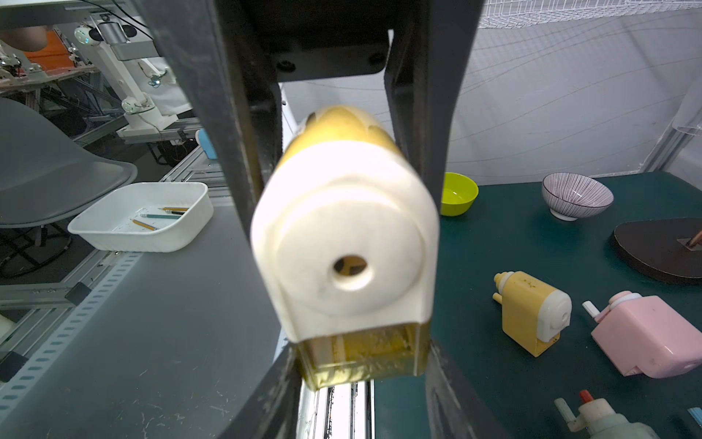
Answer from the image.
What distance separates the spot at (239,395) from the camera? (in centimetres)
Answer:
Approximately 31.3 centimetres.
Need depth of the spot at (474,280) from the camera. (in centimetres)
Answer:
Approximately 42.1 centimetres.
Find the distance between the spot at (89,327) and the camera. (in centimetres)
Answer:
Approximately 39.7 centimetres.
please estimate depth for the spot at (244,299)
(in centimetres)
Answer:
Approximately 41.8 centimetres.
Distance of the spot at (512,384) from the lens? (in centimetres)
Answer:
Approximately 30.9 centimetres.
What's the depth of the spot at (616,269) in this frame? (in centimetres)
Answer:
Approximately 42.3 centimetres.
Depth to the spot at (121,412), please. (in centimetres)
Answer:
Approximately 30.6 centimetres.
